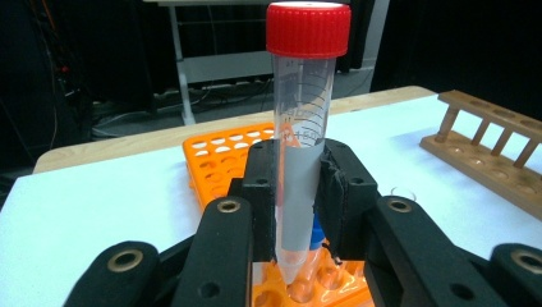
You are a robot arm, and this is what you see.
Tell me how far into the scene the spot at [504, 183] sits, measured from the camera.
329 millimetres
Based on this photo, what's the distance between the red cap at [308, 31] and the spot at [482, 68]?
1240 millimetres
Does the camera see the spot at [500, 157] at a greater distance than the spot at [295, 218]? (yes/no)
yes
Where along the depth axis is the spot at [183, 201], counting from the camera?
312 millimetres
